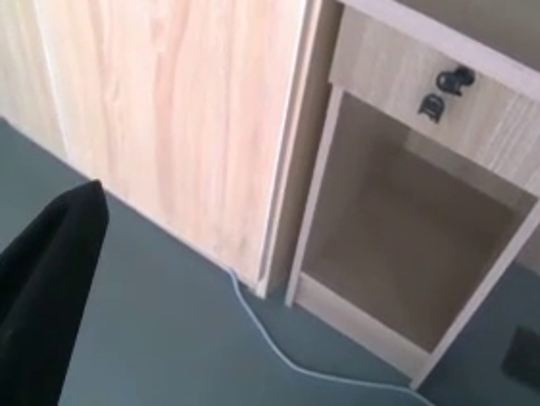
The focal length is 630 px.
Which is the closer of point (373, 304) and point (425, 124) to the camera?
point (425, 124)

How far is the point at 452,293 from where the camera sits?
1094 mm

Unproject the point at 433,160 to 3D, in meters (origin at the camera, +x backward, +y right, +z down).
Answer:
(-1.249, 0.324, -0.081)

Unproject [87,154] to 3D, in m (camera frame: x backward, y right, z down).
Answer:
(-1.171, -0.332, -0.085)

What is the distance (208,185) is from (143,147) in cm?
13.4

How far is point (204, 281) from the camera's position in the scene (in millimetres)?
1206

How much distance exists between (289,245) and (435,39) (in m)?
0.531

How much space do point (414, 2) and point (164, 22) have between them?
35.1 centimetres

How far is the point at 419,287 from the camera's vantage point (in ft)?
3.584

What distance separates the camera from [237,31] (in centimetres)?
76.0

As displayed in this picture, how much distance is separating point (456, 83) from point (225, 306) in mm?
689

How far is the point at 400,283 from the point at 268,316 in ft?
0.837

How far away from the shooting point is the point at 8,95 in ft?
3.973

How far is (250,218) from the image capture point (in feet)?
3.255

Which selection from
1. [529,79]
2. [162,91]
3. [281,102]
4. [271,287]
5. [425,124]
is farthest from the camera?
[271,287]

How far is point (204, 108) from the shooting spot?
0.886 m

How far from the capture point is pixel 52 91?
110.6 centimetres

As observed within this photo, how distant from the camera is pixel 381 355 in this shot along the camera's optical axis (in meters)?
1.121

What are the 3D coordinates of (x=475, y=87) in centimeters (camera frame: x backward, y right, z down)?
(-62.5, 20.4, -11.3)

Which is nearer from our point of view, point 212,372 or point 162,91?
point 162,91

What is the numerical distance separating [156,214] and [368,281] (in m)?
0.399

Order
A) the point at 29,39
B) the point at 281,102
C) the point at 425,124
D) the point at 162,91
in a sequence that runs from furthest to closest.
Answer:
the point at 29,39 > the point at 162,91 > the point at 281,102 > the point at 425,124
